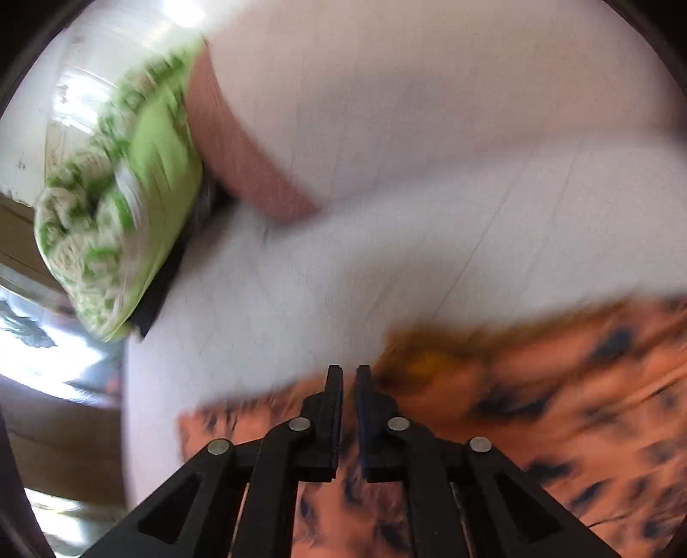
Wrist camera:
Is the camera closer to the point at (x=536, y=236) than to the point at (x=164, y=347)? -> yep
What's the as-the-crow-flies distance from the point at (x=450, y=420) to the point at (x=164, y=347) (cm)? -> 36.2 centimeters
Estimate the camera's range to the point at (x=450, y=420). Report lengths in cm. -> 10.7 centimeters
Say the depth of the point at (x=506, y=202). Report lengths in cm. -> 12.7 centimeters
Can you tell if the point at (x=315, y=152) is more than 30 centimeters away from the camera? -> nope
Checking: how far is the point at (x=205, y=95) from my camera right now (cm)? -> 12.8 centimeters
